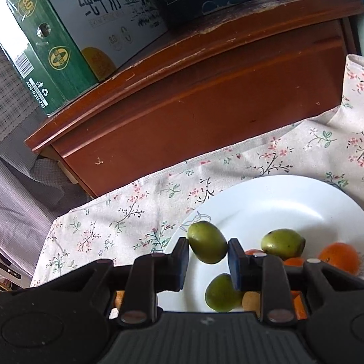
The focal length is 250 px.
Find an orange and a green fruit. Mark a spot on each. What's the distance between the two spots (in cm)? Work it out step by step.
Orange: pixel (340, 255), depth: about 15.4 cm
Green fruit: pixel (206, 242), depth: about 14.0 cm
Offset across the image: about 9.7 cm
Depth offset = 15.4 - 14.0 = 1.4 cm
Distance = sqrt(offset across the image^2 + depth offset^2) = sqrt(9.7^2 + 1.4^2) = 9.8 cm
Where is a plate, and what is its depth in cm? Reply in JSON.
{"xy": [277, 204], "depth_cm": 24.1}
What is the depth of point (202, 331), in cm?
5.2
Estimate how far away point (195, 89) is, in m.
0.274
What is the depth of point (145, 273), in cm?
8.3
